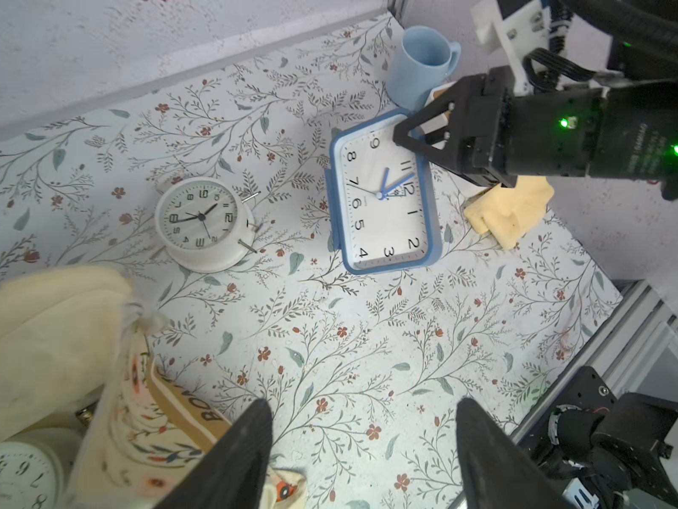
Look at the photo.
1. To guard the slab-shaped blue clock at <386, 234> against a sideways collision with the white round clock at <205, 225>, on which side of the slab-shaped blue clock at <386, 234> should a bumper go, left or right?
left
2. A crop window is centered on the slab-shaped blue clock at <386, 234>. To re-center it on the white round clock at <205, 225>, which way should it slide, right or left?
left
